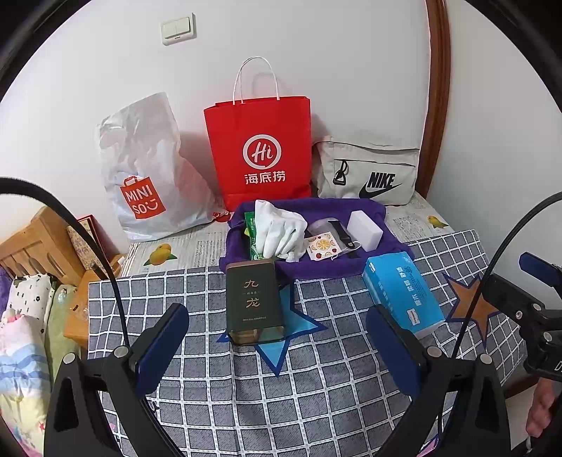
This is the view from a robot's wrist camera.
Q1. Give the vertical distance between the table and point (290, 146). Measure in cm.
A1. Its height is 16.8 cm.

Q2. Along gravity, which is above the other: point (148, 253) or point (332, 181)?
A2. It's point (332, 181).

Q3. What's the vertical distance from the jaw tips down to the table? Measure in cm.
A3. The tips are 20.4 cm up.

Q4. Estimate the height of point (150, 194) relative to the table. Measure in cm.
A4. It's 14.0 cm up.

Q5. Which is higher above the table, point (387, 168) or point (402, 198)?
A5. Point (387, 168) is higher.

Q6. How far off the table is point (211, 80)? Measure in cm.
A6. It's 34.1 cm up.

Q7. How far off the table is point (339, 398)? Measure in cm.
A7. Its height is 0.0 cm.

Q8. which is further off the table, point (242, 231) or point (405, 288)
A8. It's point (405, 288).

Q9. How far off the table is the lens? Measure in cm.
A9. The camera is at 31.9 cm.

